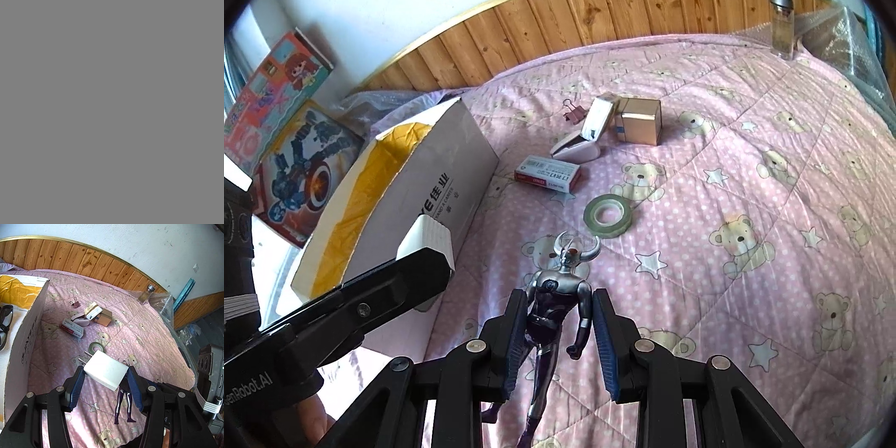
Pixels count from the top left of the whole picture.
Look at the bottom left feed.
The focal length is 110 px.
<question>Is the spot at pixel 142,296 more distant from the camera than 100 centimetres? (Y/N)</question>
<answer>N.</answer>
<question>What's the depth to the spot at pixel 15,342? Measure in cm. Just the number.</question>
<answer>8.3</answer>
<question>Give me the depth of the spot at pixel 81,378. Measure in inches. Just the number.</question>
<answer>3.9</answer>
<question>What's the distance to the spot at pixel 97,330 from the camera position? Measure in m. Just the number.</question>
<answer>0.357</answer>
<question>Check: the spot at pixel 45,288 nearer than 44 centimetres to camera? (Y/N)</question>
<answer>Y.</answer>
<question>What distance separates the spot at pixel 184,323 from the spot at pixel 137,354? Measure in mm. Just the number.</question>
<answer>1755</answer>
